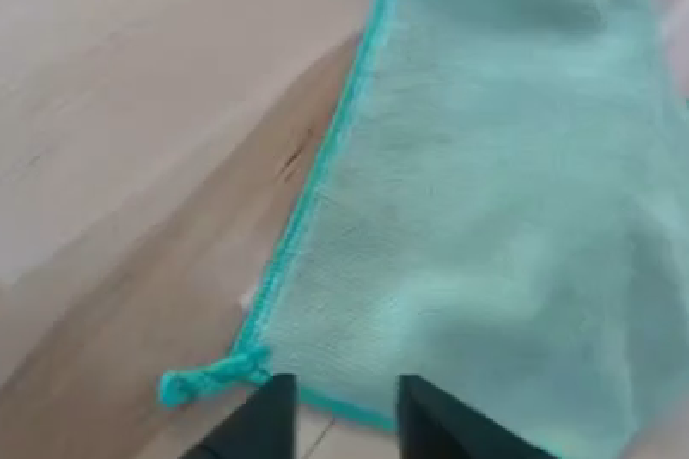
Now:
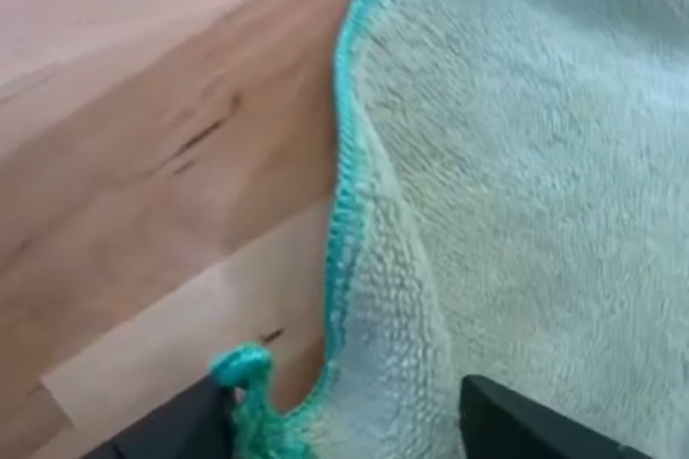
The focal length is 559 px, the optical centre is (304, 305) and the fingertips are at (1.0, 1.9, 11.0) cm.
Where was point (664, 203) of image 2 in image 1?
[586, 142]
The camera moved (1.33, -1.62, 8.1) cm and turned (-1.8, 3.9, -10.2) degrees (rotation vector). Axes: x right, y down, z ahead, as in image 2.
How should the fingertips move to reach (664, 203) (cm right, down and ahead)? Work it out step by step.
Same point in image 1: (586, 142)
Lens distortion: small
Corrected for the turn = (586, 142) rotated by (1.8, -3.9, 10.2) degrees = (567, 177)
Shift in x = 567 − 664 = -97 px
Pixels from centre = 567 − 304 = 263 px
Depth = (focal length × move right − pixels from centre × move ahead) ÷ shift = (559 × 1.33 − 263 × 8.1) ÷ (-97) = (743.47 − 2130.3) ÷ (-97) = -1386.83 ÷ (-97) = 14.3 cm
Right of the camera = (x − centre x) × depth ÷ focal length = (664 − 304) × 14.3 ÷ 559 = 9.2 cm
Down from the camera = (y − centre y) × depth ÷ focal length = (203 − 305) × 14.3 ÷ 559 = -2.6 cm
From the fingertips = (right, down, depth) − fingertips = (9.2, -2.6, 14.3) − (1.0, 1.9, 11.0) = (8.2, -4.5, 3.3) cm
Between the fingers? no
